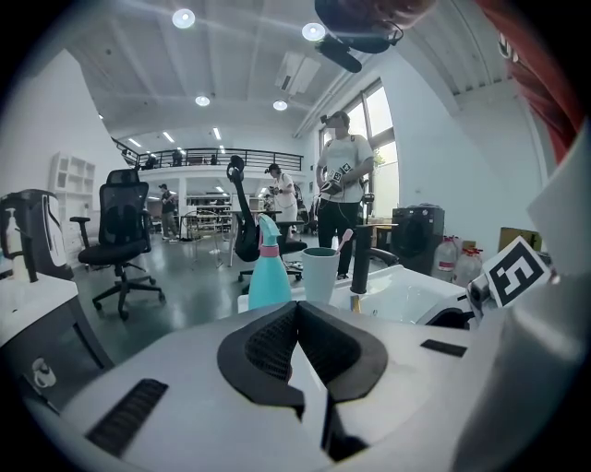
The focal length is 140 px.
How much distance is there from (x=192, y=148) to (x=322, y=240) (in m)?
7.66

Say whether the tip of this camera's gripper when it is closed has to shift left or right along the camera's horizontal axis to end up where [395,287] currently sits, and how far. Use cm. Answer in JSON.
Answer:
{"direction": "right", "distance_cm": 32.9}

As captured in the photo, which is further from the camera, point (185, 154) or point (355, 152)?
point (185, 154)

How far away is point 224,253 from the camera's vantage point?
261.5cm

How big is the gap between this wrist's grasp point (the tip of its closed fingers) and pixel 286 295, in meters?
0.14

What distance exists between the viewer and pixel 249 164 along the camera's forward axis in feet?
20.79

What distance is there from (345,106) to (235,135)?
16.867 feet

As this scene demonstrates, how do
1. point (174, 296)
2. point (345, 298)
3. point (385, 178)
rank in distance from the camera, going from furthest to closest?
point (385, 178) > point (174, 296) > point (345, 298)

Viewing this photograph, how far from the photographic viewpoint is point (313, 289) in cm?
30.4

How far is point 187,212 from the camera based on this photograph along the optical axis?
13.322 feet

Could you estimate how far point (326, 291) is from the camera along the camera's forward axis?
304mm

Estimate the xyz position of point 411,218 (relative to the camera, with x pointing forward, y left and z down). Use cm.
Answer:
(164.1, -160.6, -21.8)

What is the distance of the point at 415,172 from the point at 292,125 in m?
6.59

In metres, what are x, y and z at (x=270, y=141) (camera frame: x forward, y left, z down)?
(6.350, 1.343, -4.703)

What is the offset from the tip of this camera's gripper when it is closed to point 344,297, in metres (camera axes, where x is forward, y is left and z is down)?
(0.245, -0.125, 0.122)

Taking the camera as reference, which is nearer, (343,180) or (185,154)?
(343,180)

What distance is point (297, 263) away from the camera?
211.0 centimetres

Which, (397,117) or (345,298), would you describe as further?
(397,117)

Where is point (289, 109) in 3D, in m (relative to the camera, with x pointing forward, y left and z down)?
(5.633, 0.348, -6.203)

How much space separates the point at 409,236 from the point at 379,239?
110.5 cm

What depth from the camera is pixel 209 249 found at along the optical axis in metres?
2.95

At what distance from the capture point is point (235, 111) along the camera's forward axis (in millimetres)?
5077

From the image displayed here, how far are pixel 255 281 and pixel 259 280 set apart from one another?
1.0 centimetres

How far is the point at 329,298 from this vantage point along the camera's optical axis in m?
0.32

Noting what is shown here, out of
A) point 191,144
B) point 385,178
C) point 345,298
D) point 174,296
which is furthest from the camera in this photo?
point 191,144

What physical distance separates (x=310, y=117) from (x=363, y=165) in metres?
6.21

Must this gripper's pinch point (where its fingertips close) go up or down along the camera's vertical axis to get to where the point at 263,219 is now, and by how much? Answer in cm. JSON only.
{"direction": "up", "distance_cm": 7.8}
